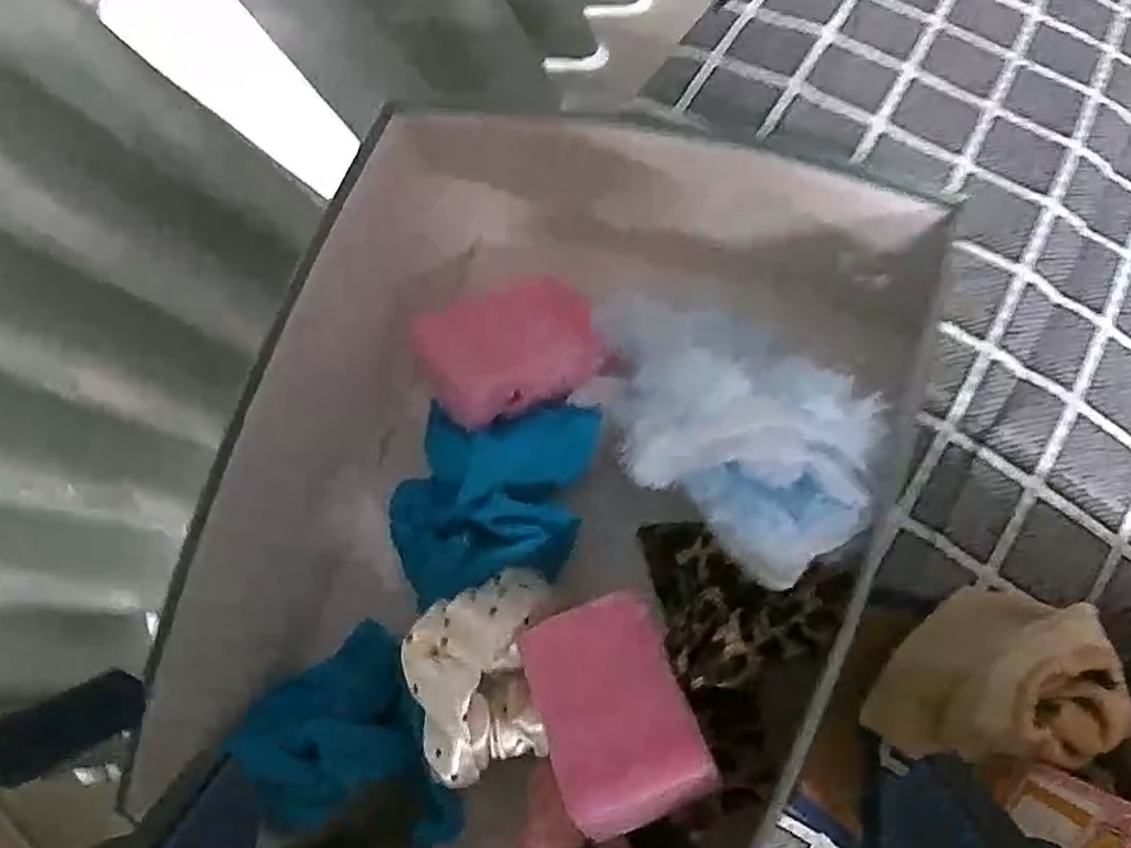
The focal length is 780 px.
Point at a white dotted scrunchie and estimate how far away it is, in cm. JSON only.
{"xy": [462, 681], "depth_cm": 24.9}
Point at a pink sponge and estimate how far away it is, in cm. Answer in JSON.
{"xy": [615, 719], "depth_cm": 22.1}
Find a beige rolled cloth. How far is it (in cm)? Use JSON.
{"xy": [1002, 681], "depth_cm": 19.5}
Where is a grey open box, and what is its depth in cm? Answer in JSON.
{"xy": [265, 427], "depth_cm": 25.6}
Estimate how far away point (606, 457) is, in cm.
30.5
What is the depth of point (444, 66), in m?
0.837
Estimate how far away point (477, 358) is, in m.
0.270
